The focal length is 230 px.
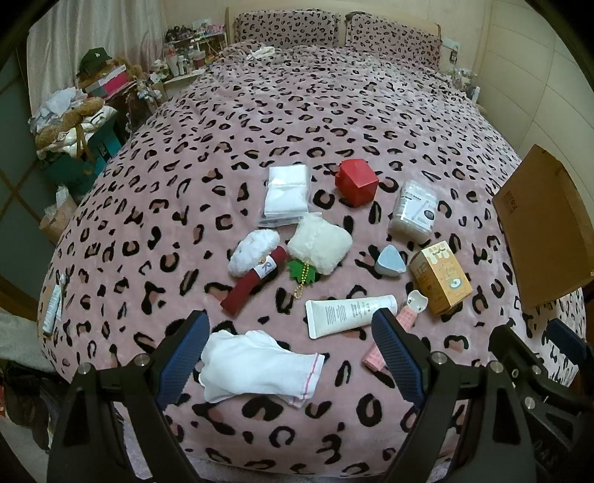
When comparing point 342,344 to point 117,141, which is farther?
point 117,141

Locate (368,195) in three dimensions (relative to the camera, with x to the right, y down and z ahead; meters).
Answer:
(0.113, -0.077, 0.312)

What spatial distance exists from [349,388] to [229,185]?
0.336m

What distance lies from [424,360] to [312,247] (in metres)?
0.208

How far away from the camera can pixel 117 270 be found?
0.952ft

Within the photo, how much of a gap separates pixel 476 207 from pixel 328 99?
463mm

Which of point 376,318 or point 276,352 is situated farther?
point 276,352

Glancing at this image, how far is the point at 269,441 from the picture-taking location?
17.5cm

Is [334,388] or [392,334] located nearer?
[392,334]

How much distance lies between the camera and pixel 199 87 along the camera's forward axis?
0.666 m

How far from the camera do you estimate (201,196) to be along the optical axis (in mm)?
348

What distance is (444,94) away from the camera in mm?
689

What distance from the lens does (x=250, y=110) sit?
50.2cm

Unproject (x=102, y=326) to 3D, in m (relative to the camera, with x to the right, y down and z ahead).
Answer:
(-0.284, 0.118, 0.243)

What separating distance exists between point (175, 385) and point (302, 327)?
0.195 m

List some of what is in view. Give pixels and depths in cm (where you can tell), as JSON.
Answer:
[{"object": "green hat", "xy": [95, 60]}, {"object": "dark red band", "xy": [254, 281]}, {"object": "white cloth", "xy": [256, 366], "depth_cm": 19.1}, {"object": "white tube", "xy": [349, 310], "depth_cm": 24.1}, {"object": "white packet", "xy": [288, 195], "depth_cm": 30.3}, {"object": "leopard-print bed cover", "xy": [334, 112], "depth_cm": 48.5}]

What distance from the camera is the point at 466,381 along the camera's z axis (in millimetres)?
52

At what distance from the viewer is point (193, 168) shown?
0.382 m
